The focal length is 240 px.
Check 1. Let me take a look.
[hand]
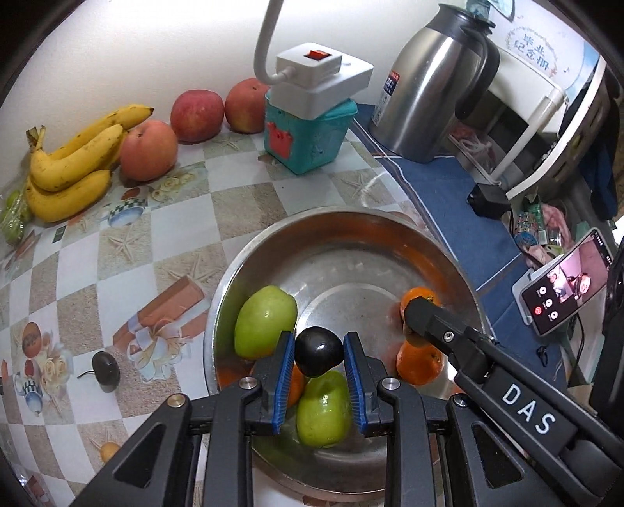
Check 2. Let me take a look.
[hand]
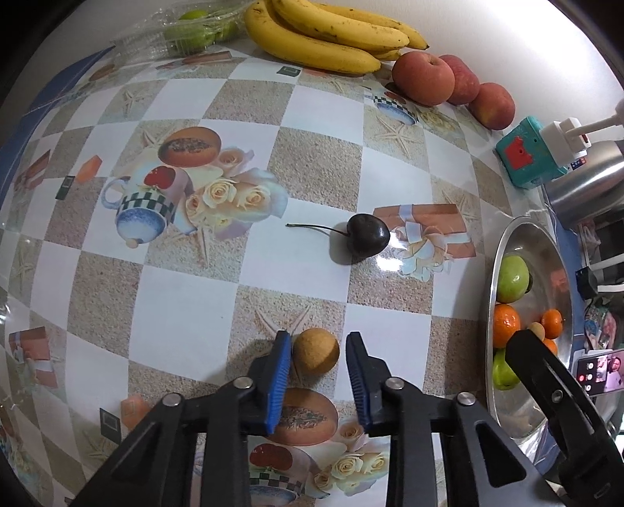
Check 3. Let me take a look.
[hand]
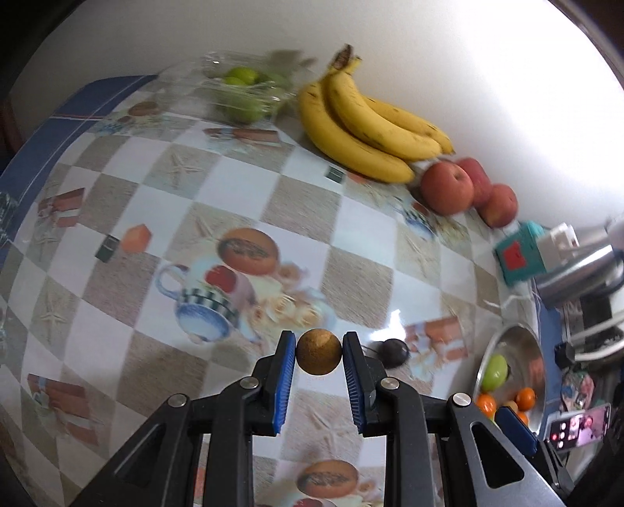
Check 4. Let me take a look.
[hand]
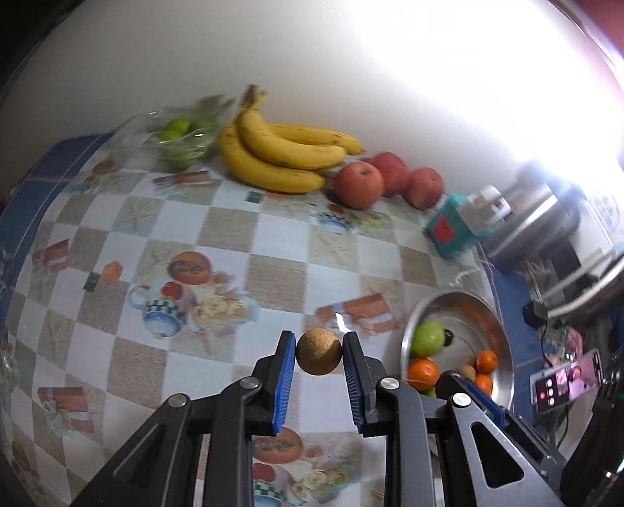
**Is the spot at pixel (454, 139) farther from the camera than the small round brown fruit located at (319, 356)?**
Yes.

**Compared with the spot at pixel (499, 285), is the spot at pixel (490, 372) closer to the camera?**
Yes.

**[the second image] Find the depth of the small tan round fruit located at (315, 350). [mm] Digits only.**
118

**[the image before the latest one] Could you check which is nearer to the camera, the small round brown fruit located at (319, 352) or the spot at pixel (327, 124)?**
small round brown fruit located at (319, 352)

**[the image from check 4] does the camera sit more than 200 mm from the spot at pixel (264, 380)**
No.

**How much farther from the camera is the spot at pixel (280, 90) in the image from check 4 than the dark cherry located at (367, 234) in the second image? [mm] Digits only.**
174

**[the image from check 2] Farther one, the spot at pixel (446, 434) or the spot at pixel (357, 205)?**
spot at pixel (357, 205)

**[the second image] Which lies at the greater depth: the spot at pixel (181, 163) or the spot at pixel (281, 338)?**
spot at pixel (181, 163)

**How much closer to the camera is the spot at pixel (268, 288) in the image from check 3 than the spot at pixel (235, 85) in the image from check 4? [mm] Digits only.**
112

